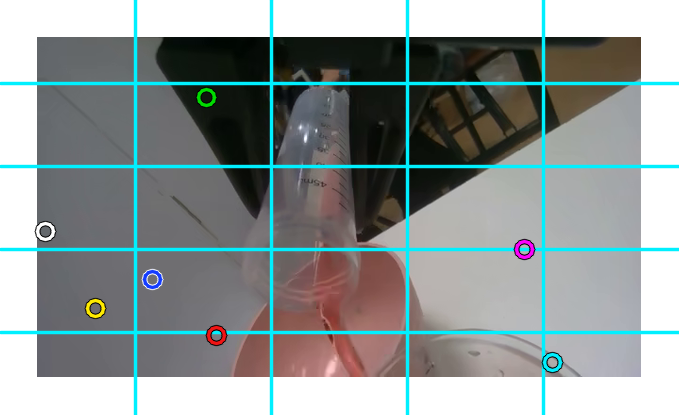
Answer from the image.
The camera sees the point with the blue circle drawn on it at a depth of 282 millimeters.
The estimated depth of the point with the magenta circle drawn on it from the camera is 243 millimeters.
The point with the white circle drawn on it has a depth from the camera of 228 millimeters.
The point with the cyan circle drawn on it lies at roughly 175 millimeters from the camera.
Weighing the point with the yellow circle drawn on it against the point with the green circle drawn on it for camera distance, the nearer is the point with the green circle drawn on it.
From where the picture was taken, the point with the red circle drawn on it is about 309 millimeters away.
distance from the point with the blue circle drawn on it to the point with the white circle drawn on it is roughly 87 millimeters
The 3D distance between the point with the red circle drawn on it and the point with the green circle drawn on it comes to 300 millimeters.
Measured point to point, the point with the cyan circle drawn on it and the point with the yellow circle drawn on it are 311 millimeters apart.
